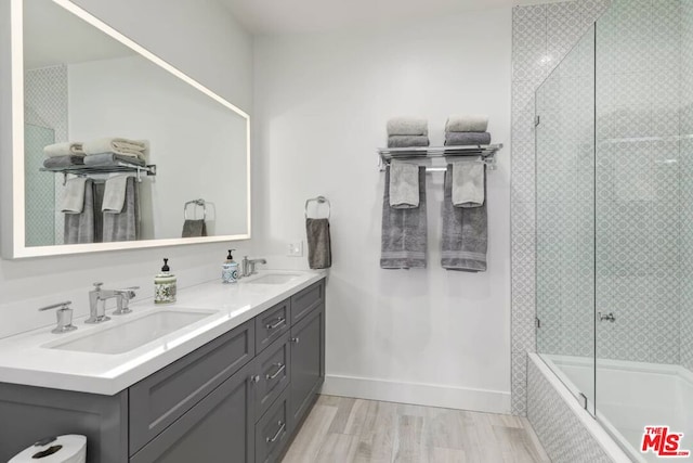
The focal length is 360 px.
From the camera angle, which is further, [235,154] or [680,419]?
[235,154]

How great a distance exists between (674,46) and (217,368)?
2.43 meters

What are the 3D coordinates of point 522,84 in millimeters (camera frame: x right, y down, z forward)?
(1133, -948, 2320)

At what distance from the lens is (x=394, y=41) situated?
2479 millimetres

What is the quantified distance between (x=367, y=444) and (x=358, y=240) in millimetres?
1249

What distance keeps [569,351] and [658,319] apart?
46 centimetres

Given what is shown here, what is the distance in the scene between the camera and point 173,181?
6.16ft

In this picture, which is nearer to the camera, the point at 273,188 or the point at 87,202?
the point at 87,202

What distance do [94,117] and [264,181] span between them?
1347 mm

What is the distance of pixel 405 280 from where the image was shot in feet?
8.14

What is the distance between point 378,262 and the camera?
99.3 inches

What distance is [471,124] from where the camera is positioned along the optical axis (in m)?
2.19

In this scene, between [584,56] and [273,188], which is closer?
[584,56]

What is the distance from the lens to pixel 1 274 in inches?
43.7

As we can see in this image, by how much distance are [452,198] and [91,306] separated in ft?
6.26

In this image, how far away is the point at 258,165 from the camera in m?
2.72

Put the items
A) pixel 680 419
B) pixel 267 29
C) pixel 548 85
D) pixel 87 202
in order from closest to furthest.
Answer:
pixel 87 202 < pixel 680 419 < pixel 548 85 < pixel 267 29

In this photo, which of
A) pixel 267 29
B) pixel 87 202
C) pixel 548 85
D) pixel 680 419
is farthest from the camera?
pixel 267 29

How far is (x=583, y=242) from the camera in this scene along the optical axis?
1.86 metres

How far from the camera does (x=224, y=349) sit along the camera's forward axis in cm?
130

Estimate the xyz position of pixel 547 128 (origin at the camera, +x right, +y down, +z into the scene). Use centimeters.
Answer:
(120, -61, 215)

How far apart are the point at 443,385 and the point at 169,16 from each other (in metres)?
2.70

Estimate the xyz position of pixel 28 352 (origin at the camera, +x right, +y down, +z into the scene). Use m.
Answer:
(-0.86, 0.33, 0.98)
